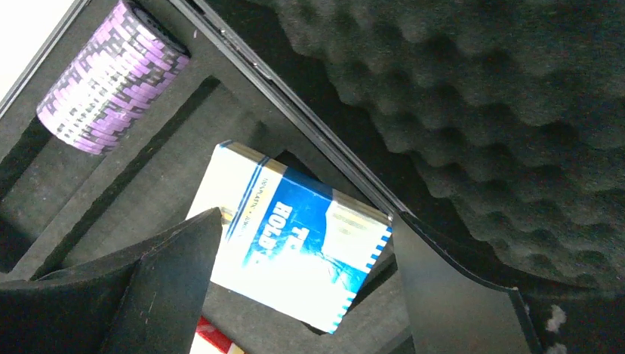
In camera coordinates, the blue-white card box at (294, 245) has a depth of 155 mm.
The spot at (387, 257) and the spot at (600, 266) differ in depth, and the closer of them is the spot at (600, 266).
The distance from the camera to the spot at (119, 44) is 144 mm.
